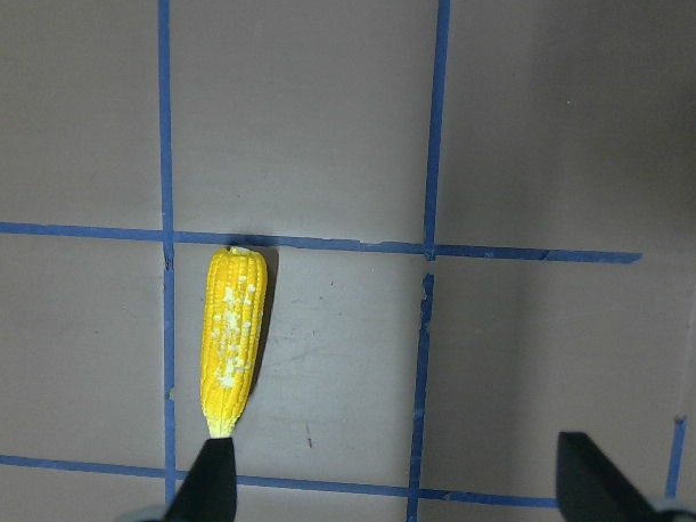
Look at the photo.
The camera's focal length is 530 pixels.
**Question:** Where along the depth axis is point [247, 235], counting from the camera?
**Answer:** 49cm.

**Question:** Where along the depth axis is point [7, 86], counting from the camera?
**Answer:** 48cm.

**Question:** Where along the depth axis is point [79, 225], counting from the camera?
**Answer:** 50cm.

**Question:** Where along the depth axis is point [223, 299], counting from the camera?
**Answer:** 45cm.

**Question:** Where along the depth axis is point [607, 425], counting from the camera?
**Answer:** 49cm.

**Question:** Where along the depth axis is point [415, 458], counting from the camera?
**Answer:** 51cm.

